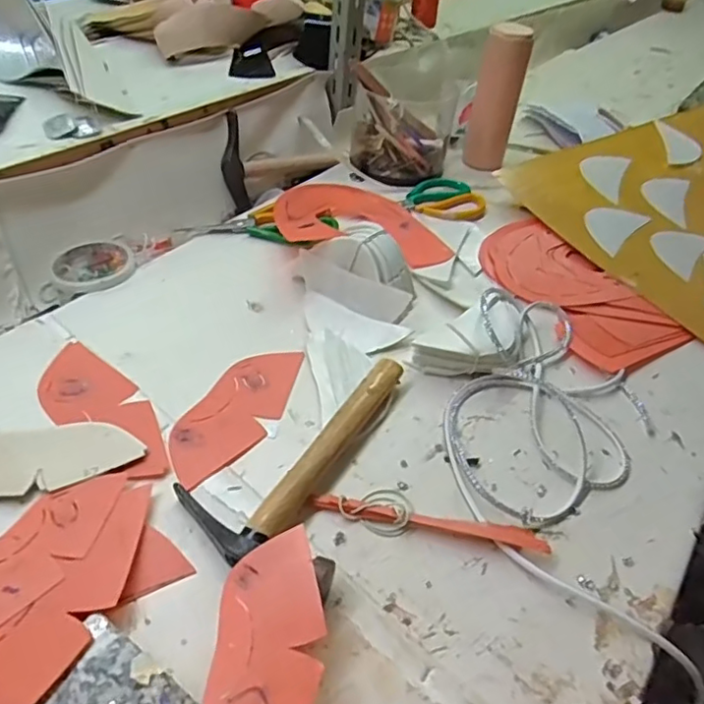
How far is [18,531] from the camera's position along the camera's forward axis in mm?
431

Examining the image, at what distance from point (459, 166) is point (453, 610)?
2.389 feet

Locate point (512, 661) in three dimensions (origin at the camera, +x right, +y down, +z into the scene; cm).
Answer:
(10.7, 20.7, 40.7)

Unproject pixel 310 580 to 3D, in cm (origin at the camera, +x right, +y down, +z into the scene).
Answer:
(-2.7, 14.9, 39.6)

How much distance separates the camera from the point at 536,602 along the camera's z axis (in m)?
0.44

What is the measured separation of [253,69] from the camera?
2.945ft

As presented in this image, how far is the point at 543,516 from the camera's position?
49.1 cm

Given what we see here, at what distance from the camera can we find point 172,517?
456mm

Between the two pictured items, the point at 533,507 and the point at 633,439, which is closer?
the point at 533,507

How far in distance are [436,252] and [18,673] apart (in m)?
0.59

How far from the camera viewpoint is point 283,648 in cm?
36.7

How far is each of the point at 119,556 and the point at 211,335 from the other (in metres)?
0.26

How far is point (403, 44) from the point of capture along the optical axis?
41.75 inches

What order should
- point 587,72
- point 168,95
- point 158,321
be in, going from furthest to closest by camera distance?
1. point 587,72
2. point 168,95
3. point 158,321

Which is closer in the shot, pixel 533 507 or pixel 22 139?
pixel 533 507

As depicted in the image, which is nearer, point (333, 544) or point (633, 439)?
point (333, 544)

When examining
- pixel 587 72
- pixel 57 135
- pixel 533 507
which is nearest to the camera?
pixel 533 507

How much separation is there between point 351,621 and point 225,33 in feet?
2.80

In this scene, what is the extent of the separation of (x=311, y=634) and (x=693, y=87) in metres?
1.33

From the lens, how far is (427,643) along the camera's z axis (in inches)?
16.16

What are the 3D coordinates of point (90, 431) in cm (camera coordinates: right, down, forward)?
(-21.8, 6.6, 50.8)

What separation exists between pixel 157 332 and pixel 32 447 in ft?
0.56

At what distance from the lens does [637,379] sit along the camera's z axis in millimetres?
629
